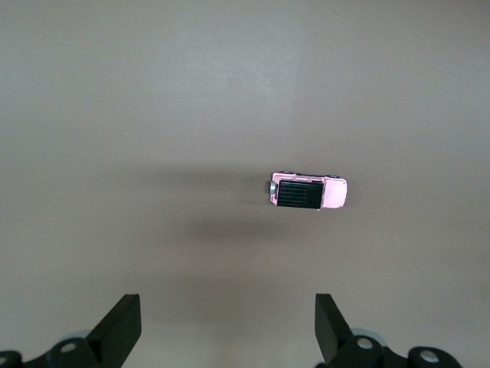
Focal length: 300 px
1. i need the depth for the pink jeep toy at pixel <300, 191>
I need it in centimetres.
It's roughly 46.2 centimetres from the lens.
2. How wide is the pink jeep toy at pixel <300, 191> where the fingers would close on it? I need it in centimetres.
Probably around 5.3 centimetres.
